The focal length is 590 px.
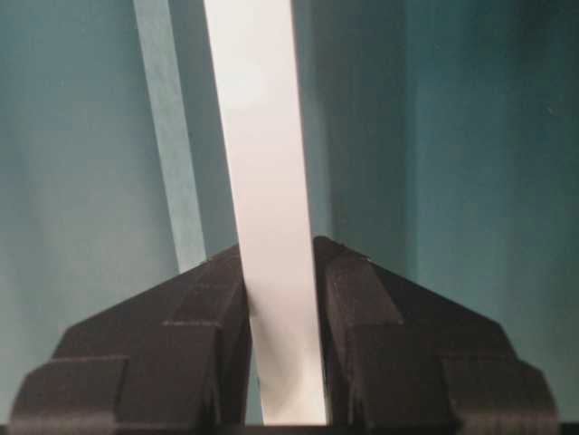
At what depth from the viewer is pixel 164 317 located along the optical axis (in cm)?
9.2

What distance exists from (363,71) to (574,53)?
0.221ft

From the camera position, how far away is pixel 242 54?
0.343 ft

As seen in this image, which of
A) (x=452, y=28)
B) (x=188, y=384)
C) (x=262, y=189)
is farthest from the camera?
(x=452, y=28)

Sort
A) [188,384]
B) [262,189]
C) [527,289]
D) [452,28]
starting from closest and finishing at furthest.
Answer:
[188,384], [262,189], [452,28], [527,289]

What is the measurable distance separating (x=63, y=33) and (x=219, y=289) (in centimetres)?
12.9

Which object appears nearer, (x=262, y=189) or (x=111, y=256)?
(x=262, y=189)

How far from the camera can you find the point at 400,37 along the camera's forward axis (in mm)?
189

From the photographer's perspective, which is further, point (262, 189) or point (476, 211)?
point (476, 211)

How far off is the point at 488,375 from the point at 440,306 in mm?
22

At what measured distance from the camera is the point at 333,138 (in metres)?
0.205

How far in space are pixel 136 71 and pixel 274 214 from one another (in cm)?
10.7

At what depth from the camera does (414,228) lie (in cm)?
21.9

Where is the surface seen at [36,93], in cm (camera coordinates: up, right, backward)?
(4.5, -8.5, -20.1)

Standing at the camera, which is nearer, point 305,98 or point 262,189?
point 262,189

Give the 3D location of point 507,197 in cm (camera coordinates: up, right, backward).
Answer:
(1.0, 8.0, -21.1)

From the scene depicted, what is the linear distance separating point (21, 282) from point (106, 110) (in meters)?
0.084

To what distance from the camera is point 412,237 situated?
221mm

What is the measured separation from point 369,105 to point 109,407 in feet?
0.497

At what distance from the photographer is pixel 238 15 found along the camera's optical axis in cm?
10.2

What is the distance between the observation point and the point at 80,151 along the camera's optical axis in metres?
0.211

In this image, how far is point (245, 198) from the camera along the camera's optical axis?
11.4 centimetres

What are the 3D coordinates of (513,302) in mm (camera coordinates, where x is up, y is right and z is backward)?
(-30, 89, -230)
